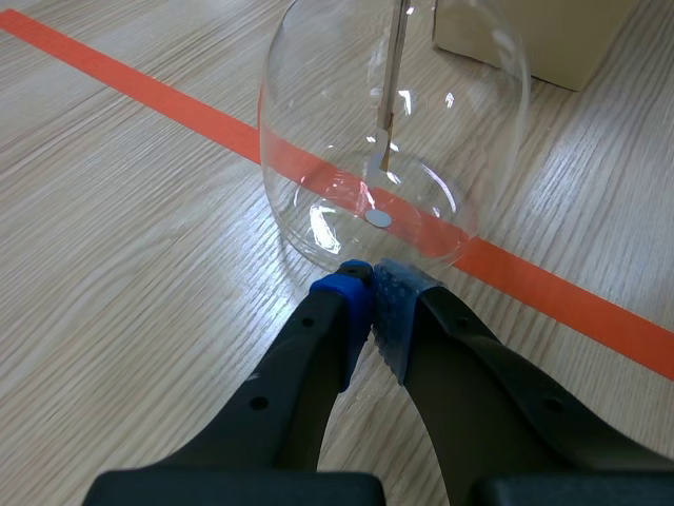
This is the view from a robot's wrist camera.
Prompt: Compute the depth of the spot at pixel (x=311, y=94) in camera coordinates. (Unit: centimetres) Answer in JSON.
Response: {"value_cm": 23.6}

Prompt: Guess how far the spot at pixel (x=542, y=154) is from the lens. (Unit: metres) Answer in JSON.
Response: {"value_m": 0.215}

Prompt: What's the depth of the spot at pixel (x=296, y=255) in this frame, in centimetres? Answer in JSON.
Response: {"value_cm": 17.9}

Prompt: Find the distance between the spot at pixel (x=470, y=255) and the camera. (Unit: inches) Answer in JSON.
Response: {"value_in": 7.1}

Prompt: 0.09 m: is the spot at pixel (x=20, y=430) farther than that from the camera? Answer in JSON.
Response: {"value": true}

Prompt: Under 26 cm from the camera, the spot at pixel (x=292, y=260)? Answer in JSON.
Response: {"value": true}

